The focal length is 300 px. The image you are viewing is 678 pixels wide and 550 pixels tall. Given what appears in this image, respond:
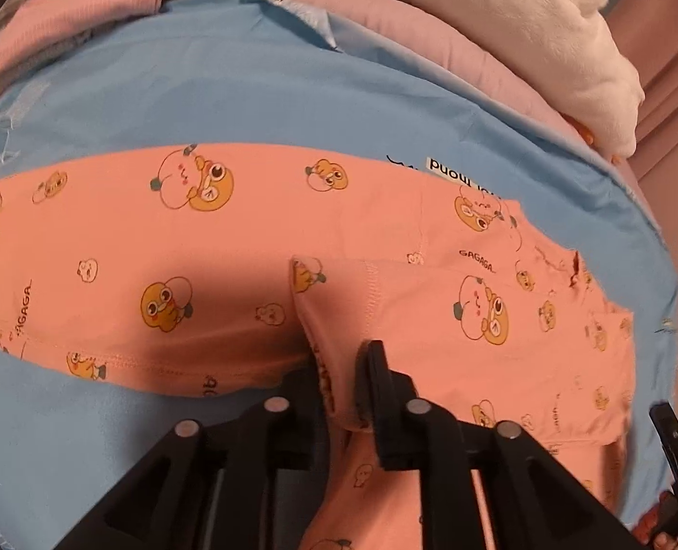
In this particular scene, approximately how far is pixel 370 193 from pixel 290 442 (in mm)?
141

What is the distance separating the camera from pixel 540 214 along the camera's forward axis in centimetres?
25.1

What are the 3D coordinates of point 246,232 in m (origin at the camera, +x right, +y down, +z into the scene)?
(-0.044, -0.021, 0.137)

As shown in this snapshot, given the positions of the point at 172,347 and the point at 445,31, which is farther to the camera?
the point at 445,31

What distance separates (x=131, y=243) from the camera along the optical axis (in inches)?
4.53

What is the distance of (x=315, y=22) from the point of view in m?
0.222

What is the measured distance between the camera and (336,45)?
231 millimetres

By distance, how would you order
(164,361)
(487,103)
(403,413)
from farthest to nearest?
(487,103)
(164,361)
(403,413)

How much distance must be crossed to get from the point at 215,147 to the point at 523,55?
0.361 metres

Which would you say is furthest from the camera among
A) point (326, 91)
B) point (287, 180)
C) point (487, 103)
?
point (487, 103)

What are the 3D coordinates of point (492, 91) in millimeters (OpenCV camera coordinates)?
(164, -201, 243)

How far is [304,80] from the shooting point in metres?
0.202

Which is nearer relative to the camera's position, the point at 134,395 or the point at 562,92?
the point at 134,395

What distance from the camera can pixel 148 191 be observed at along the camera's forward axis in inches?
5.05

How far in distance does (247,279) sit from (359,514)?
11.5 cm

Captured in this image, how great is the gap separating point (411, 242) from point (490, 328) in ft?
0.241

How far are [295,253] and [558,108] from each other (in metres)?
0.429

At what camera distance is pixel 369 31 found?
0.743 feet

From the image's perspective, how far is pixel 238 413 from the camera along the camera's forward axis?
4.14 inches

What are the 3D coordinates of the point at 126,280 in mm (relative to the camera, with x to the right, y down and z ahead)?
(-97, 2, 108)

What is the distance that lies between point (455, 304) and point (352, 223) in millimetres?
75

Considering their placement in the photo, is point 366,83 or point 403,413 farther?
point 366,83

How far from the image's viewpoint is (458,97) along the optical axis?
23.1 centimetres
